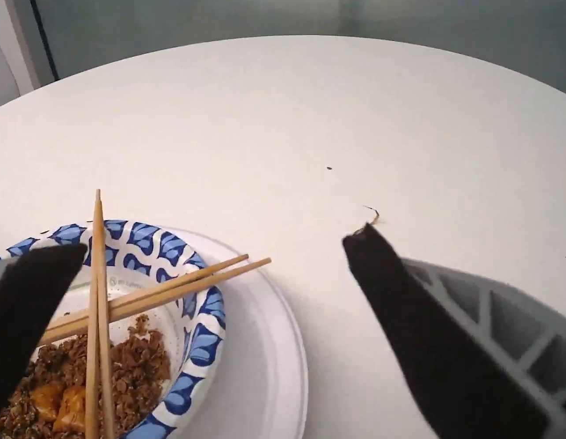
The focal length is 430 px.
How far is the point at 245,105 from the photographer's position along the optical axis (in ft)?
1.824

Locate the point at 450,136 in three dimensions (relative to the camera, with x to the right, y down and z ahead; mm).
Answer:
(186, -87, 476)

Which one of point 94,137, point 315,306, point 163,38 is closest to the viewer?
point 315,306

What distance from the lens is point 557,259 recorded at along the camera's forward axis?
0.339m

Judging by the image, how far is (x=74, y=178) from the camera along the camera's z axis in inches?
17.59

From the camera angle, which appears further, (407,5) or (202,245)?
(407,5)

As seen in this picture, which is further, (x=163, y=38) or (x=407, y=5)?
(x=163, y=38)

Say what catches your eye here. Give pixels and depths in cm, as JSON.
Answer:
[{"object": "dish", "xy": [192, 374], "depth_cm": 21.7}]

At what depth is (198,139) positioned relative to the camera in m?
0.499

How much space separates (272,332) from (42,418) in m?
0.140

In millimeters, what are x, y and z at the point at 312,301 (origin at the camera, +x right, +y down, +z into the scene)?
(22, 59, 322)

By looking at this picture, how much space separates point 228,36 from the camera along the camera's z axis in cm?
93.4

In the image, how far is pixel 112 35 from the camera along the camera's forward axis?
104.3cm

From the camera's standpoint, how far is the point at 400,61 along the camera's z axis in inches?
25.08

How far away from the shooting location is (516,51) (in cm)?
73.6

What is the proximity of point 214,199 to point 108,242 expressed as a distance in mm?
135

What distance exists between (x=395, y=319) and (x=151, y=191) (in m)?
0.367

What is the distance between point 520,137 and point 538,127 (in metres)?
0.037
